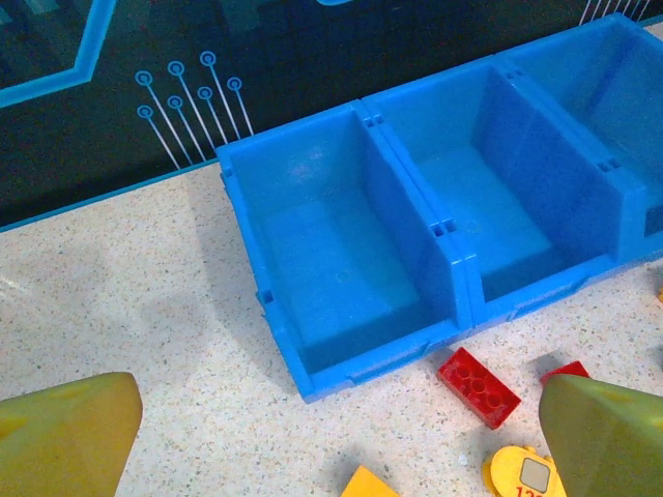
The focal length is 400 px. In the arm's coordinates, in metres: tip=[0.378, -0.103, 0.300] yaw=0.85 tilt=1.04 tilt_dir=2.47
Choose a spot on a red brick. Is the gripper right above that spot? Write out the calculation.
Red brick: at (477, 386)
Where the gripper would land: (363, 471)
Offset right in the image ~ 0.098 m
Offset up in the image ~ 0.065 m
Image right, in the arm's axes = (cos(yaw), sin(yaw)) = (cos(0.85), sin(0.85)) = (0.660, 0.751)
Image up, in the arm's axes = (-sin(yaw), cos(yaw)) = (-0.751, 0.660)
Move = offset right * image right + offset up * image up = 0.098 * (0.660, 0.751) + 0.065 * (-0.751, 0.660) = (0.016, 0.116) m
Goal = tip + move = (0.378, -0.103) + (0.016, 0.116) = (0.394, 0.013) m
Distance to move = sqrt(0.016**2 + 0.116**2) = 0.117 m
Lined up (within 0.02 m)? 0.117 >= 0.02, so no
